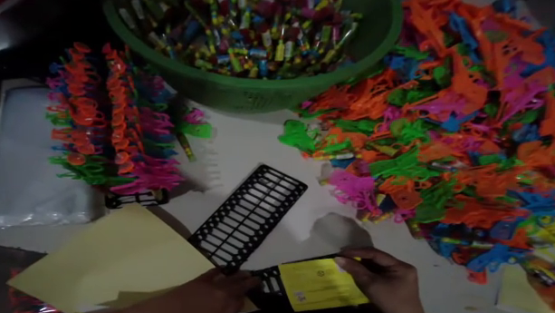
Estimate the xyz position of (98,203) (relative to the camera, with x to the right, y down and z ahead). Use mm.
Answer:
(-237, 75, 344)

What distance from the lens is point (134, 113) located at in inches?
12.01

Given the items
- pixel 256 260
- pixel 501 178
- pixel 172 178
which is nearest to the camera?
pixel 172 178

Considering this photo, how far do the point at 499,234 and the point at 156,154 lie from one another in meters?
0.462

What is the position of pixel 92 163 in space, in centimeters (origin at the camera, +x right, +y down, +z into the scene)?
(-18.7, 0.5, 27.6)

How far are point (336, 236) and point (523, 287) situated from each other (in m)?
0.270

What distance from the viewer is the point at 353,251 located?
33.6cm

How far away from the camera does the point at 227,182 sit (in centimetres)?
41.5

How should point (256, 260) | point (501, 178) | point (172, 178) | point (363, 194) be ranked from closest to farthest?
point (172, 178)
point (256, 260)
point (363, 194)
point (501, 178)

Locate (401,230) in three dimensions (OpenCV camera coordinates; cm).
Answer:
(17.7, 13.9, 42.3)

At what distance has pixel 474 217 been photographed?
40.1 centimetres

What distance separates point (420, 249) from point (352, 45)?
40.1 cm

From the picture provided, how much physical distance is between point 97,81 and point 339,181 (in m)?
0.346

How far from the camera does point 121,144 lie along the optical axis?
0.902 feet

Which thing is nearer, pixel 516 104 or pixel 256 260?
pixel 256 260

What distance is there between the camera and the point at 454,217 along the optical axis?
39.3 centimetres

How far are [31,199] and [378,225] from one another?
471 millimetres

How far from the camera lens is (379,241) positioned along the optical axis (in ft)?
1.341

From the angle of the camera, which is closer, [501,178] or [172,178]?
[172,178]

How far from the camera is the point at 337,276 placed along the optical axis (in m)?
0.333

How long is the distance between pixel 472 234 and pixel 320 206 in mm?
207

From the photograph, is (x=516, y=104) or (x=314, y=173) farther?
(x=516, y=104)

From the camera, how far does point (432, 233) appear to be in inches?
16.20
